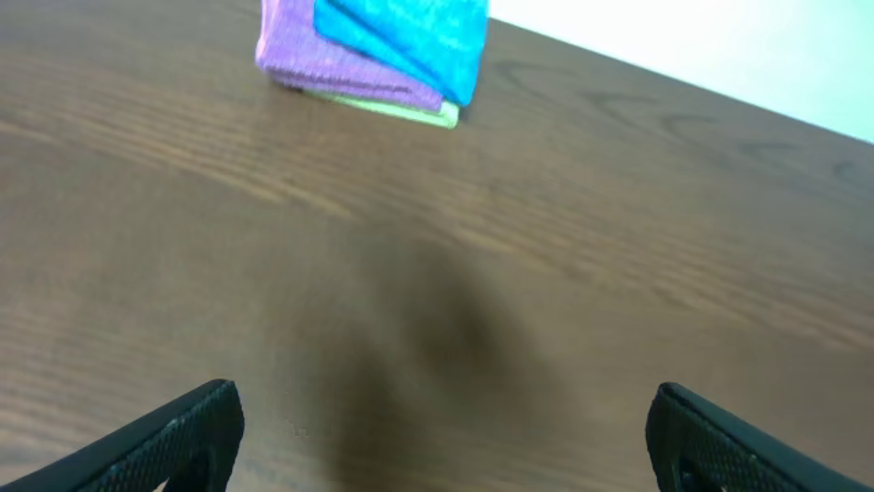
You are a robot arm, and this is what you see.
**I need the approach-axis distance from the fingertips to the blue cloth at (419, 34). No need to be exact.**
34 centimetres.

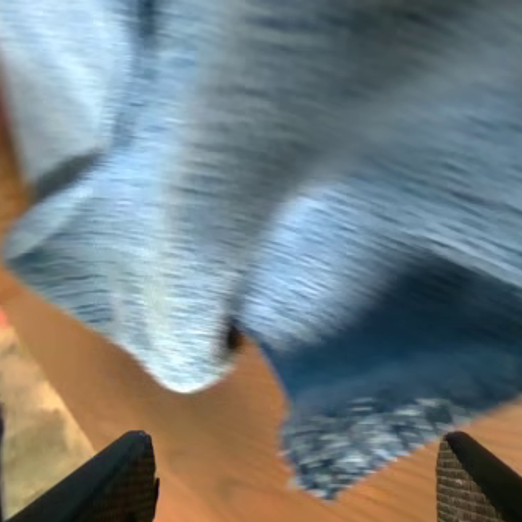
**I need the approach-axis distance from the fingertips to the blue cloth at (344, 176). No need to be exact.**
3 centimetres.

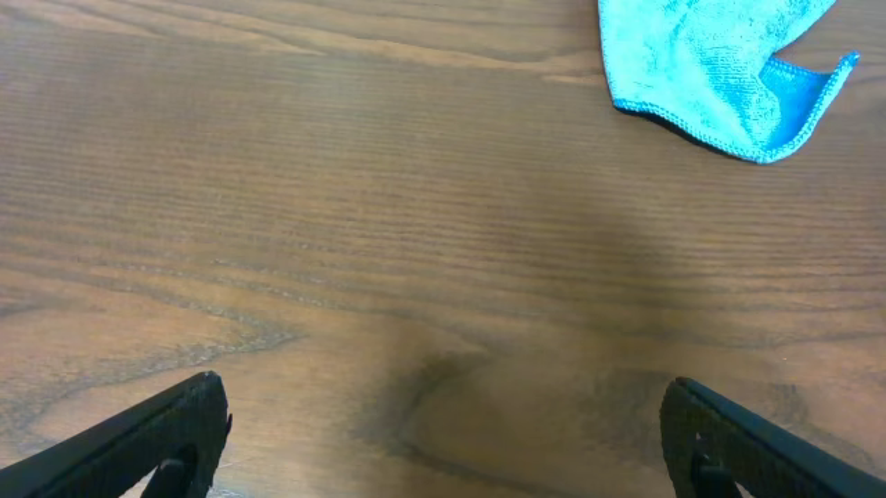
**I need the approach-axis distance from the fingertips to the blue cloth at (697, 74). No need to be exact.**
23 centimetres.

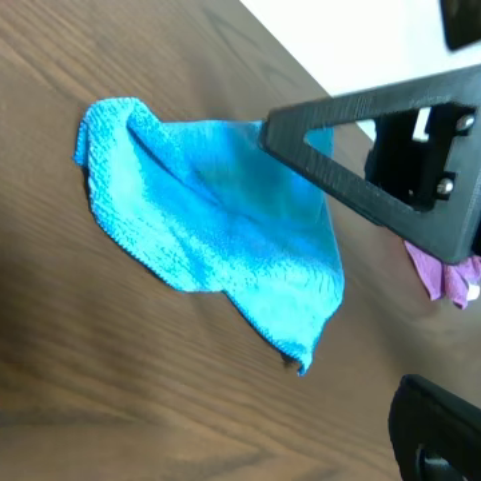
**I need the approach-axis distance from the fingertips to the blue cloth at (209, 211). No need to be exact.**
23 centimetres.

